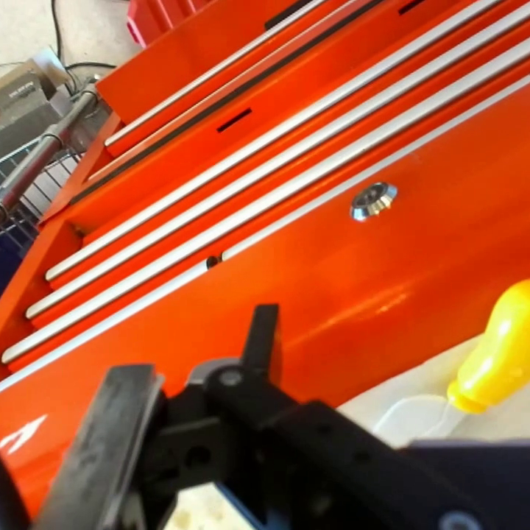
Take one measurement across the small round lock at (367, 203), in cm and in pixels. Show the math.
Real span ≈ 2.2 cm
Opposite edges: (351, 214), (394, 186)
Apparent span = √((394 - 351)² + (214 - 186)²) = 51 px
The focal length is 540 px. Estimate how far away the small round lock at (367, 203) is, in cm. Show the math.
Distance = focal length · real span / apparent span = 540 · 2.2 / 51 = 23.3 cm
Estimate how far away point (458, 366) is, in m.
0.194
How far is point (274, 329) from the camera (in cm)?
14.0
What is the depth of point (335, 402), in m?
0.204
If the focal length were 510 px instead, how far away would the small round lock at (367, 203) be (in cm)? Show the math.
Distance = focal length · real span / apparent span = 510 · 2.2 / 51 = 22.0 cm
